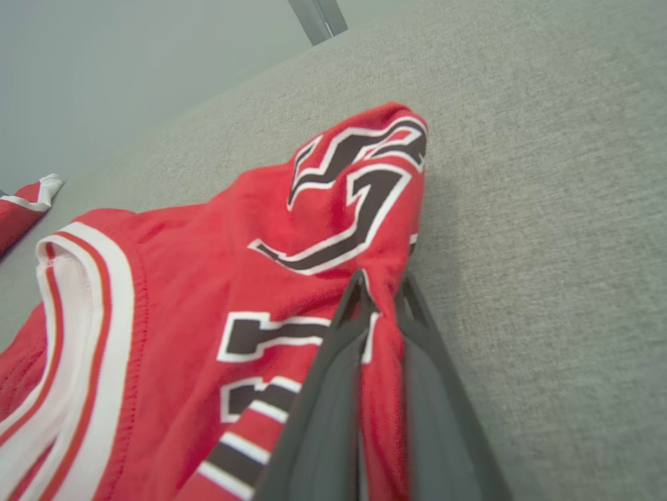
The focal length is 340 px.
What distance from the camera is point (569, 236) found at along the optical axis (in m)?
0.104

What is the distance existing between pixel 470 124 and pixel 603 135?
2.13 inches

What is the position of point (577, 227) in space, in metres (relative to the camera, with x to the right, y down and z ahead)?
(0.080, -0.007, 0.104)

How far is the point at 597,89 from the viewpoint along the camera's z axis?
12.9cm

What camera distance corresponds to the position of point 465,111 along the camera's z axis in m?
0.158

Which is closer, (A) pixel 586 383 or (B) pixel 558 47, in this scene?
(A) pixel 586 383

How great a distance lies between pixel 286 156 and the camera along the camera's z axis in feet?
0.684

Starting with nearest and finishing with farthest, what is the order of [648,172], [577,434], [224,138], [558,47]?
[577,434], [648,172], [558,47], [224,138]

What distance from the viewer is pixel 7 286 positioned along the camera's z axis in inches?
12.71

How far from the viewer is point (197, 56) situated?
63.2cm

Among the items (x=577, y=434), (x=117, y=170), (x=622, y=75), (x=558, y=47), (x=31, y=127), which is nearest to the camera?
(x=577, y=434)

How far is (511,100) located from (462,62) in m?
0.050

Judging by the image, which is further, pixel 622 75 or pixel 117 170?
pixel 117 170

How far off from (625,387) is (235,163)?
230 millimetres

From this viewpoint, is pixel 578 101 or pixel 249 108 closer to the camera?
pixel 578 101

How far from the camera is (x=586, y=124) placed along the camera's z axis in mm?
122

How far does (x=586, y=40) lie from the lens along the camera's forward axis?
5.79 inches

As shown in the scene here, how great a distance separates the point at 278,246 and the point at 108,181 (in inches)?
11.86

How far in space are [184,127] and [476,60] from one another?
27.7cm

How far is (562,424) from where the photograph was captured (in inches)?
3.23

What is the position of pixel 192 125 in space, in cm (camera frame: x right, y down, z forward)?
(-13.2, -11.8, 33.4)

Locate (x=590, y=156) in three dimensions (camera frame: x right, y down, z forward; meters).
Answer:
(0.094, -0.034, 0.115)

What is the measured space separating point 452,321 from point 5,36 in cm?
89.4
